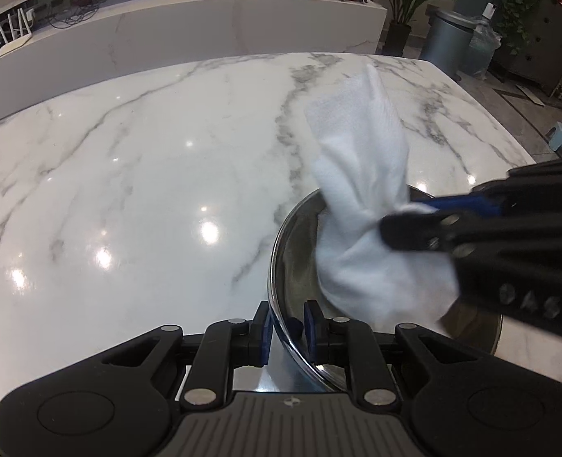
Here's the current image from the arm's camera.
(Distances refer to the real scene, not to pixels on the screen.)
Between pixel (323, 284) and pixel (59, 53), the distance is 1384 mm.
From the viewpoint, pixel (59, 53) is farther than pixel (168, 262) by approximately 646 mm.
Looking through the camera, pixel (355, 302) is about 164 mm away.
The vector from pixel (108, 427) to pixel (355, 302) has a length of 142 mm.
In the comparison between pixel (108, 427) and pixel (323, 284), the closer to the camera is pixel (108, 427).
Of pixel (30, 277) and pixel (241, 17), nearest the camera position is pixel (30, 277).
